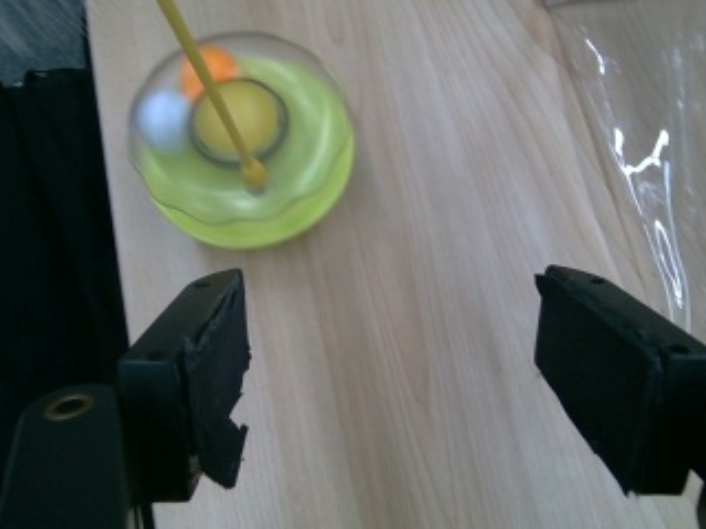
Give the pixel coordinates of a thin yellow stick. Answer: (x=206, y=76)
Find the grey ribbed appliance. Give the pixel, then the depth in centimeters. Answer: I don't see any grey ribbed appliance in this image.
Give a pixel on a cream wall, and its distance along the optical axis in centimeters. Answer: No cream wall in view, so I can't say.
How far from the camera would you say the spot at (x=250, y=252) is? Answer: 22.5 centimeters from the camera.
